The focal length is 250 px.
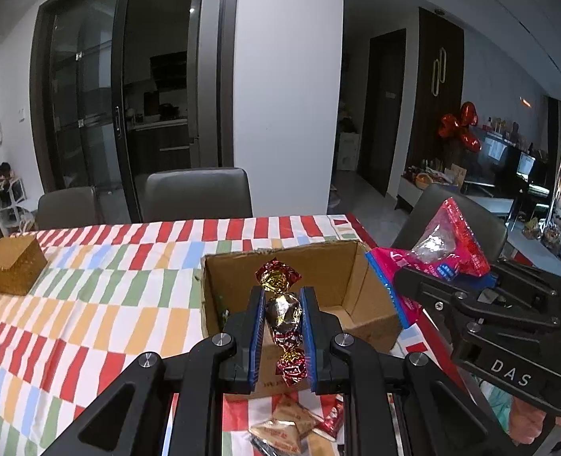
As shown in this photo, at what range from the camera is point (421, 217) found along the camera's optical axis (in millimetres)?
768

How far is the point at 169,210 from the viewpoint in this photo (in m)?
0.76

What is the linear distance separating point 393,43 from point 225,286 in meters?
3.27

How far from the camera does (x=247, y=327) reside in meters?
0.09

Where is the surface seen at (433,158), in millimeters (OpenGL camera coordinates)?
(1675, 769, -2235)

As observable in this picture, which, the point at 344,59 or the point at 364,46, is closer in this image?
the point at 364,46

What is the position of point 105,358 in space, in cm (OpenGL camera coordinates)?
(-29.3, -21.6, -28.7)

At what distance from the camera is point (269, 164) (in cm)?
140.4

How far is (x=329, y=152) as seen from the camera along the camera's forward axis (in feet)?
4.63

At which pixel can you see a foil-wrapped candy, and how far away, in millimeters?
(283, 313), 109 millimeters

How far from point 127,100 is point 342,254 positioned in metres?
4.00

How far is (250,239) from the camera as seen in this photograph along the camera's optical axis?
61.6cm

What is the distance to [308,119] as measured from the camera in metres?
1.29

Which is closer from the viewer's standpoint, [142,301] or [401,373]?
[401,373]

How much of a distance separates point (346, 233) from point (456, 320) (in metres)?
0.58

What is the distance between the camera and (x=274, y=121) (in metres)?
1.28

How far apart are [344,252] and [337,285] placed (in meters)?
0.07

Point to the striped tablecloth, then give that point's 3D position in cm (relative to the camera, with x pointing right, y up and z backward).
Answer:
[86,299], at (-41.8, -15.1, -38.9)

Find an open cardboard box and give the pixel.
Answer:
[348,279]

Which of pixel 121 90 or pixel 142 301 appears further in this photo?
pixel 121 90
